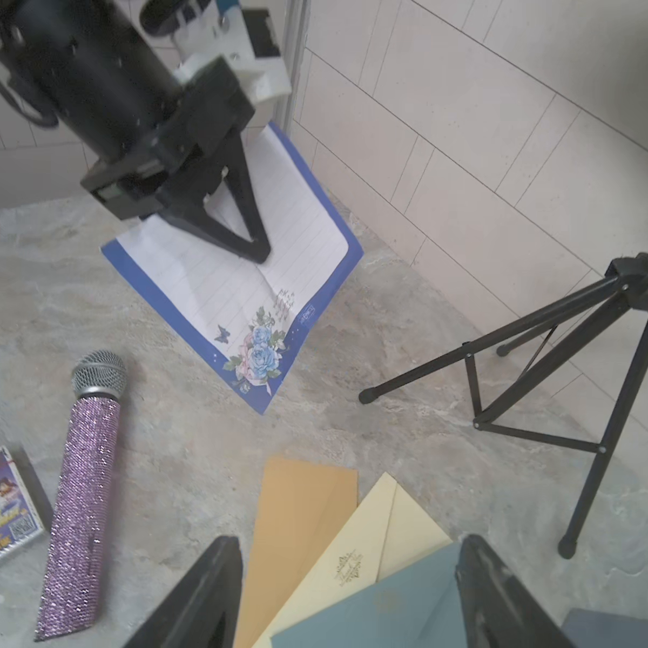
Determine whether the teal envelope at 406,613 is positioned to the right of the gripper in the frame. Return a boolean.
True
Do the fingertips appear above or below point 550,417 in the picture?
Below.
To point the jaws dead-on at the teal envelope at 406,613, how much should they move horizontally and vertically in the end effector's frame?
Right 62 millimeters, down 309 millimeters.
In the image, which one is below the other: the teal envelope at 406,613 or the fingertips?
The teal envelope at 406,613.
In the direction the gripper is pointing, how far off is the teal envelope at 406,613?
Roughly 156 millimeters.
